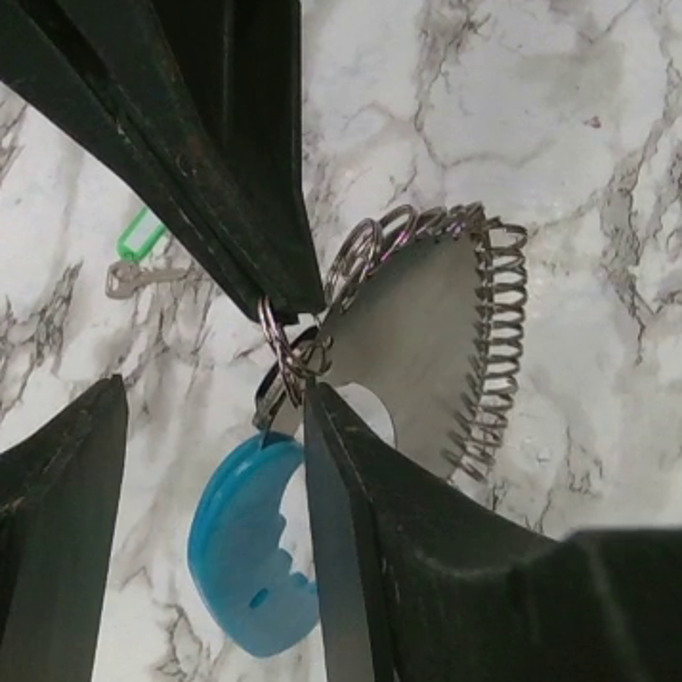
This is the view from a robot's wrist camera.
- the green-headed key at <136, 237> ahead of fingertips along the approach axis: 24.4 cm
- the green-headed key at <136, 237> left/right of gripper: left
